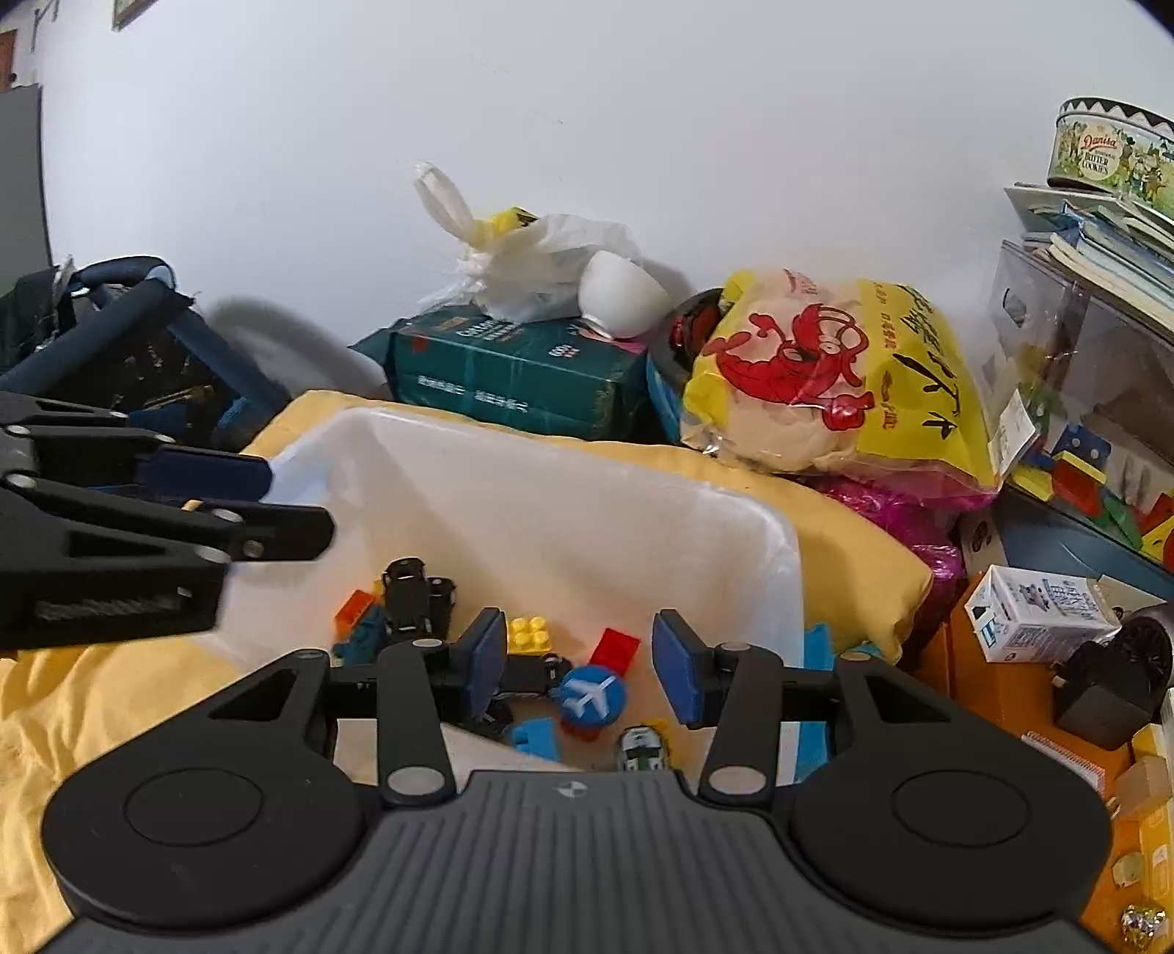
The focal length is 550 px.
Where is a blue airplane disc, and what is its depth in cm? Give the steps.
Pixel: (593, 697)
Opposite edges: (558, 710), (625, 687)
Apparent size = sqrt((625 - 558)**2 + (710 - 687)**2) = 71 px
Physical size ~ 4.1 cm
Depth = focal length * physical size / apparent size = 550 * 4.1 / 71 = 31.8 cm
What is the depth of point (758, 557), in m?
0.270
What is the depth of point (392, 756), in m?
0.061
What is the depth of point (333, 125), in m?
0.621
